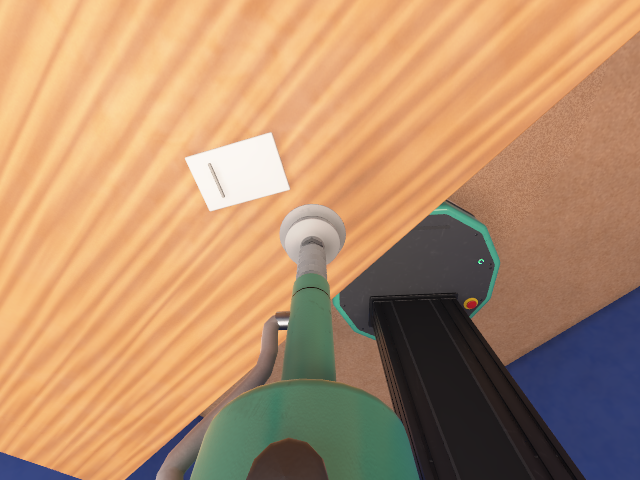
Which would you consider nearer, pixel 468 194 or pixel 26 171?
pixel 26 171

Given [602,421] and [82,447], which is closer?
[82,447]

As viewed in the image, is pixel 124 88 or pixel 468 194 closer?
pixel 124 88

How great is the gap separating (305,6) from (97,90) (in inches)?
7.24

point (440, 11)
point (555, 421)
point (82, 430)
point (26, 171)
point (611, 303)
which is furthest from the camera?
point (611, 303)

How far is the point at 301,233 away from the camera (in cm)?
17.3

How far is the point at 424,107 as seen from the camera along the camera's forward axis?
245mm

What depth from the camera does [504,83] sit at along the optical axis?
0.238 meters

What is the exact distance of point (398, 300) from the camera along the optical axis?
0.929m

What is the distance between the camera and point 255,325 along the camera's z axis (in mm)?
351

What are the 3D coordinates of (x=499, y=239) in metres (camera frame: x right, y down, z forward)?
(0.725, -0.002, 1.137)

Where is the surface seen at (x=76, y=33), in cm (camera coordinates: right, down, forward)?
(-18.9, -16.0, 21.8)

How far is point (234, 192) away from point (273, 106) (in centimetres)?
8.7

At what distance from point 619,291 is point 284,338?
166.0 centimetres

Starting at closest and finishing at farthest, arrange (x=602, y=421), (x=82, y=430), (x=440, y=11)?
(x=440, y=11), (x=82, y=430), (x=602, y=421)

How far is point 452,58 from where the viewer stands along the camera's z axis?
9.03 inches

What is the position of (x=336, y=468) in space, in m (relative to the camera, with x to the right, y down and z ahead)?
(0.003, 0.039, 0.048)

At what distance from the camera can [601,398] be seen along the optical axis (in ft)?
3.689

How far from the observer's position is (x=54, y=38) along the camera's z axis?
21.9 cm

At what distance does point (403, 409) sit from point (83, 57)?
0.750m

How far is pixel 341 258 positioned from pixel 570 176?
1.172m

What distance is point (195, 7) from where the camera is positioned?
0.212m

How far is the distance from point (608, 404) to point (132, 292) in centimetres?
165.7
